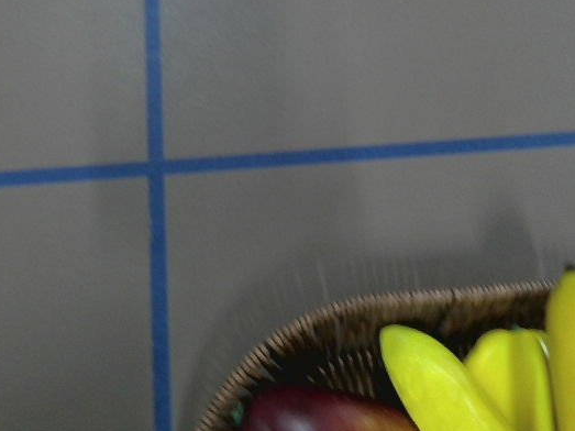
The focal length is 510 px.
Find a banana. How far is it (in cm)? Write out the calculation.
Location: (439, 393)
Edges: (408, 412), (465, 367)
Size in the image = √((465 − 408)² + (412 − 367)²) = 73 px
Physical size ≈ 3.6 cm
Distance = focal length × physical size / size in the image = 510 × 3.6 / 73 = 25.2 cm
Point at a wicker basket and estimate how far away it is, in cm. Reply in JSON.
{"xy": [327, 346], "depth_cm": 28.9}
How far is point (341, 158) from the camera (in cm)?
33.3
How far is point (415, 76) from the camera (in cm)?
34.7
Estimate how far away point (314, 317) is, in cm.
26.9
